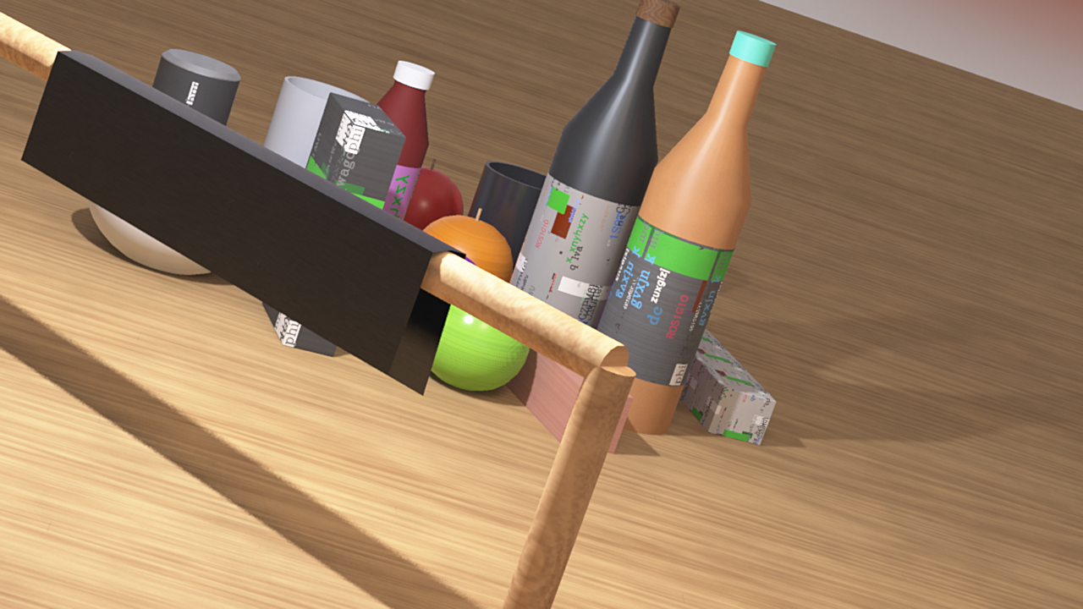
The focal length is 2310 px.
Question: In this picture, how far from the camera is the box near (726, 394)? (in m)
Answer: about 1.78 metres

Question: Is the distance from the camera to the bottle near (598, 180) smaller than the distance from the camera to point (302, 318)?
Answer: nope

Question: Which lies at a shorter distance from the camera: point (997, 381) or point (527, 244)?
Answer: point (527, 244)

Question: Is it the case that point (854, 337) is closer to the camera than point (145, 8)?
Answer: yep

Question: Camera-to-point (586, 328) range? (in m)
Answer: about 1.15 metres

Question: distance from camera to point (476, 377)? (in m)
Answer: about 1.64 metres

Question: What is the Euclidean distance between the box near (726, 394) and the bottle near (598, 180)? (in m)
Answer: about 0.20 metres

